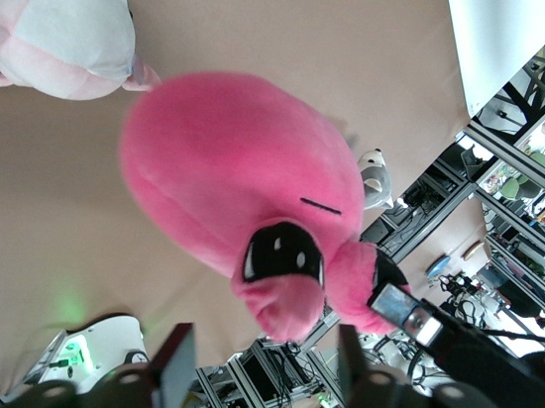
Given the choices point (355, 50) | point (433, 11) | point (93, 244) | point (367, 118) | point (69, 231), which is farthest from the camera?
point (367, 118)

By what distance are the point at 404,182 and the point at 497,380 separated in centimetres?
103.1

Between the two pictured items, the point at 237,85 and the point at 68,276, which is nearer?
the point at 237,85

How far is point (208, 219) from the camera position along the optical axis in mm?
311

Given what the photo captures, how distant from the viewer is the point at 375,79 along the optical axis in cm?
79.8

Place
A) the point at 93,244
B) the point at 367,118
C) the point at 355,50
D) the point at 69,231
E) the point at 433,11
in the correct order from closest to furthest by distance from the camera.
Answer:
the point at 69,231 → the point at 93,244 → the point at 355,50 → the point at 433,11 → the point at 367,118

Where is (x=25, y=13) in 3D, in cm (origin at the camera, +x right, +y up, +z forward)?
(-17.2, 13.3, 27.7)

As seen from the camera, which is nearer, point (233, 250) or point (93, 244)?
point (233, 250)

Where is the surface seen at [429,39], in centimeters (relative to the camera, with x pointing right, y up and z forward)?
(33.7, 35.4, 81.2)

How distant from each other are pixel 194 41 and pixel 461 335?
0.474 meters

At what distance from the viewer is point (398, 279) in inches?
15.05

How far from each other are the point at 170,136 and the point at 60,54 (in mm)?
97

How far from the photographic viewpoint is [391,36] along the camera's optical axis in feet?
2.416

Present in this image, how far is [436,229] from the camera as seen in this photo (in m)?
1.862

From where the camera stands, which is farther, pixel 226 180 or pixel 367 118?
pixel 367 118

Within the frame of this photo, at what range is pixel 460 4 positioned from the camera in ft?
2.594

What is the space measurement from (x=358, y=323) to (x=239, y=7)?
0.434m

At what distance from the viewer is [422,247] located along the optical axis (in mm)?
1938

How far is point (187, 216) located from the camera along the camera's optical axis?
31.2cm

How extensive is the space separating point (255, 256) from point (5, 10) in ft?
0.820

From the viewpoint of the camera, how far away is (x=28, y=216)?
1.824 feet

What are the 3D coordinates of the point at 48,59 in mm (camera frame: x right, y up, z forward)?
(-165, 106, 290)

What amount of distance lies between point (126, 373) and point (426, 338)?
12.40 inches
